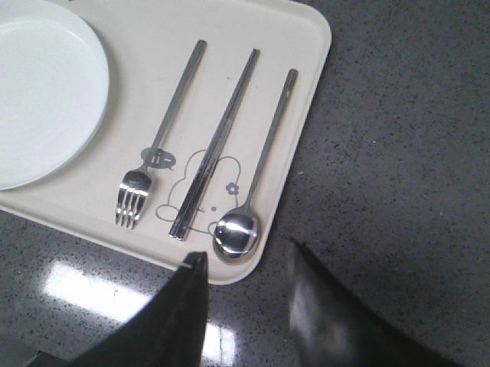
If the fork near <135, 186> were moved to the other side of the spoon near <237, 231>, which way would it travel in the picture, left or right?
right
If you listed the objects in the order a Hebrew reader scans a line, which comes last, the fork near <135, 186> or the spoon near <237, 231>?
the fork
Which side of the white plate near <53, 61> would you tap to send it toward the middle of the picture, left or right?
left
